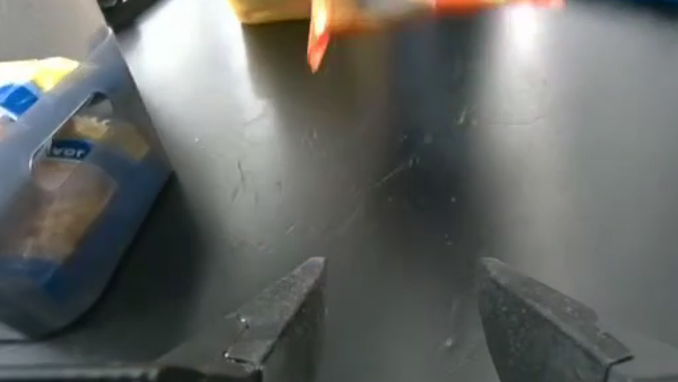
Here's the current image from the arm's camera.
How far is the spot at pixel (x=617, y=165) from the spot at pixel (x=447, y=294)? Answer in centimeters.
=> 10.4
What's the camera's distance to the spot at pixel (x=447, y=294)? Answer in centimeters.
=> 16.3
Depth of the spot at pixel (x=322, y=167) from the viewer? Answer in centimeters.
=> 23.5
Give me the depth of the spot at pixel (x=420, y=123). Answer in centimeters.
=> 24.4
